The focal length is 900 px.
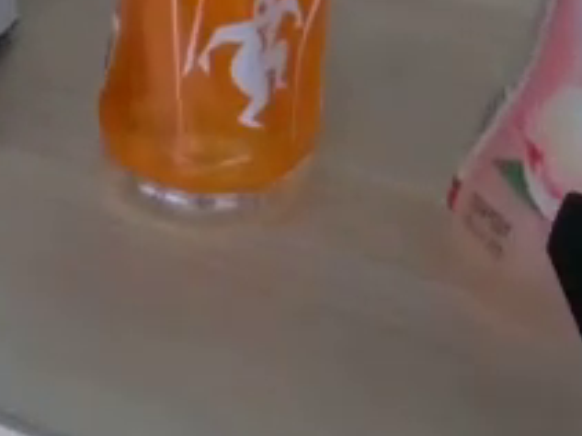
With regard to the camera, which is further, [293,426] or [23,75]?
[23,75]

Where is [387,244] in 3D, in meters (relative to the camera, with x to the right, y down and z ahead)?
(0.028, 0.008, 0.275)

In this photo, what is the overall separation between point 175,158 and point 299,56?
4.7 cm

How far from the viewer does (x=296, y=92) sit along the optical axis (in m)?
0.274

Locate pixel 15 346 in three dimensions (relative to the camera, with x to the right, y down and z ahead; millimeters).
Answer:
(-71, 33, 224)

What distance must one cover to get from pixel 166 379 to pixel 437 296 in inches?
3.25

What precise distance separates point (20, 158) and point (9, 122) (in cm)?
2.1

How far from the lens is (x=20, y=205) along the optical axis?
0.876 ft

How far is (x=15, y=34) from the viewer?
13.43 inches

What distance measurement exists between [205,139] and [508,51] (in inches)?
6.17

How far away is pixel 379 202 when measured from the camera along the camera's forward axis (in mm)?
290

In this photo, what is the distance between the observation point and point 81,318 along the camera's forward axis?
235mm

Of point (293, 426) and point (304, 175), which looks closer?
point (293, 426)

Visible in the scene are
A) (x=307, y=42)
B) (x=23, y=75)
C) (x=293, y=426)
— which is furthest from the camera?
(x=23, y=75)

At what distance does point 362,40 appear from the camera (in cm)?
36.4

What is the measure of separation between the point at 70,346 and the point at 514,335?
0.393ft

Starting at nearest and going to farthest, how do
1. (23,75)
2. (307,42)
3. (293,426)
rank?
1. (293,426)
2. (307,42)
3. (23,75)

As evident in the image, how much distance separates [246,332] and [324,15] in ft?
0.312

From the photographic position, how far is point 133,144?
27.6 cm

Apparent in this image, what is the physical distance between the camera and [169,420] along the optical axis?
0.215 m

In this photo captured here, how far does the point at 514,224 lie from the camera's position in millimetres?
269

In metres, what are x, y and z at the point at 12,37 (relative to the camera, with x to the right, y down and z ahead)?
(-0.108, -0.070, 0.339)

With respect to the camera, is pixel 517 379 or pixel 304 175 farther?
pixel 304 175
